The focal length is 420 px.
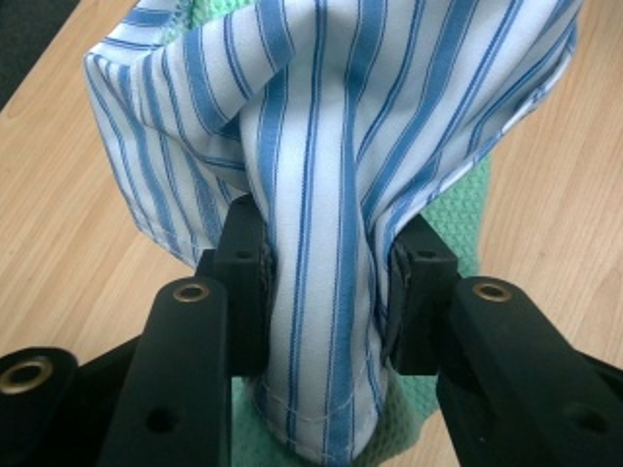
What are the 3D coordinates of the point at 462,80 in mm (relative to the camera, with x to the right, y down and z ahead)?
(29, -29, 83)

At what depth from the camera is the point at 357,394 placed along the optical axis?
0.090 meters

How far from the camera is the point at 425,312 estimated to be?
0.083m

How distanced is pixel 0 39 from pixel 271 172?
1.788 m

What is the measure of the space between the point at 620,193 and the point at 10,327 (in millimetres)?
421

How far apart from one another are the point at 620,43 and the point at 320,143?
1.057 feet

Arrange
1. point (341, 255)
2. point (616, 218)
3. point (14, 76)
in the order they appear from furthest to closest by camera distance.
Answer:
point (14, 76)
point (616, 218)
point (341, 255)

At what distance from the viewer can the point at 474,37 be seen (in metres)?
0.080

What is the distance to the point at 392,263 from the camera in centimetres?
8.9

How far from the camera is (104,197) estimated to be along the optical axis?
1.050 ft

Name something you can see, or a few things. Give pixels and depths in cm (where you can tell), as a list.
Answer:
- striped cloth [333,146]: 8.4 cm
- green cloth [470,218]

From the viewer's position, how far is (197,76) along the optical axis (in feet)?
0.280

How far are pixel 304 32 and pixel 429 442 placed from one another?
227mm

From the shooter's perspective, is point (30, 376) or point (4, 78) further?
point (4, 78)

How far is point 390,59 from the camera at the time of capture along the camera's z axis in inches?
3.21

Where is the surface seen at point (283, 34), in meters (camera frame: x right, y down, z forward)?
(-0.005, -0.037, 0.078)

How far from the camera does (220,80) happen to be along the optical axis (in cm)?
8.4

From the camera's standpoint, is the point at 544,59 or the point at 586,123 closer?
the point at 544,59
